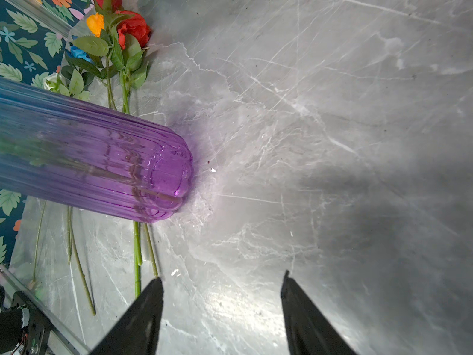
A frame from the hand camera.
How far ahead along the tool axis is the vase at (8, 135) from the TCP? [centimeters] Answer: about 7.9 centimetres
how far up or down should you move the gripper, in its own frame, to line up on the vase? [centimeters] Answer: up 4.6 centimetres
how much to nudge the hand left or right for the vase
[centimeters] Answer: left 14.8 centimetres
